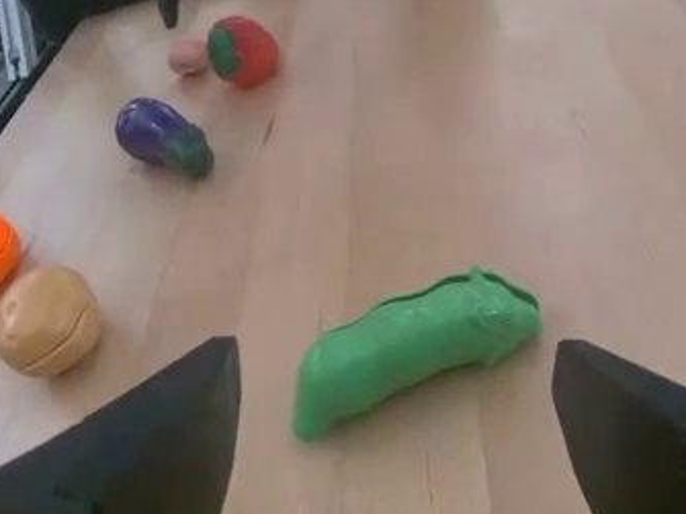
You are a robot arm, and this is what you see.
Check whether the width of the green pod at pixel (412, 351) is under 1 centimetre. nope
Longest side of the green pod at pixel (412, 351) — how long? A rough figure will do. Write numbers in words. nine centimetres
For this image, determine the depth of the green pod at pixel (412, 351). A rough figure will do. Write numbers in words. twenty-two centimetres
